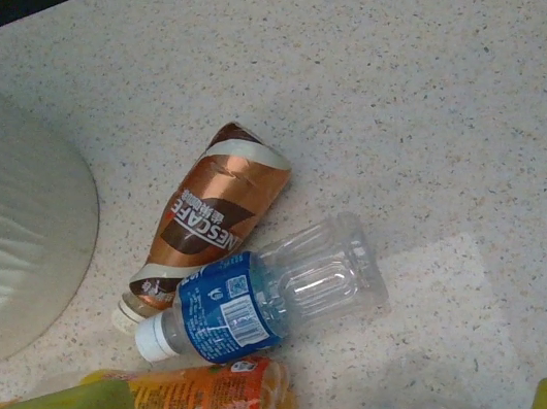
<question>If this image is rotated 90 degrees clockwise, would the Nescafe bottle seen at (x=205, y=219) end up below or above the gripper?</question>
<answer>above</answer>
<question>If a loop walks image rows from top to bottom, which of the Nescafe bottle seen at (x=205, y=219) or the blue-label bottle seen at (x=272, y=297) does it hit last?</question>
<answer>the blue-label bottle</answer>
